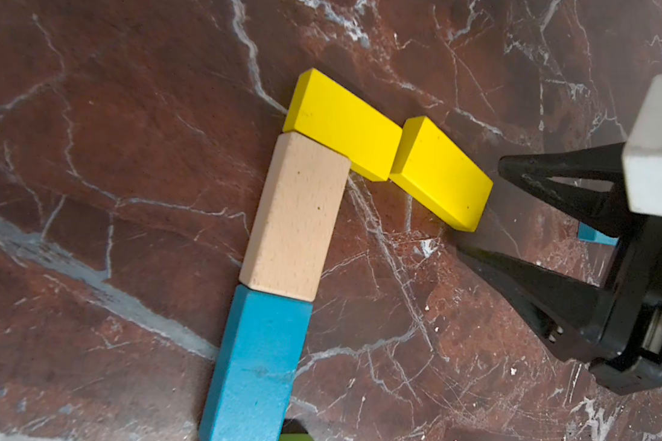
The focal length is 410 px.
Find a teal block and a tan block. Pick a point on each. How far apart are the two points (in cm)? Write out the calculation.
Teal block: at (254, 371), depth: about 16.0 cm
Tan block: at (296, 220), depth: about 16.2 cm
Offset across the image: about 5.8 cm
Depth offset = 16.2 - 16.0 = 0.2 cm
Total distance = sqrt(offset across the image^2 + depth offset^2) = sqrt(5.8^2 + 0.2^2) = 5.8 cm
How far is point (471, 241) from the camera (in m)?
0.247
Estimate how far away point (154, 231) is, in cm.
14.7
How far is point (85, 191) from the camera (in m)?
0.134
